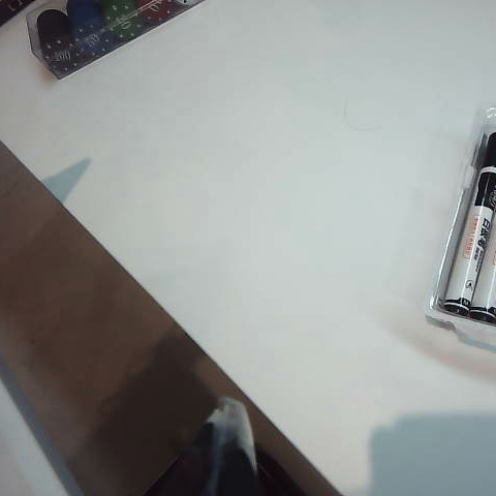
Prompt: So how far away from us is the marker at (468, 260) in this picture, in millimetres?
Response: 316 millimetres

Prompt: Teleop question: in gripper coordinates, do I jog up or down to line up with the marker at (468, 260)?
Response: down

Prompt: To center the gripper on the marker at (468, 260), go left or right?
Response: right

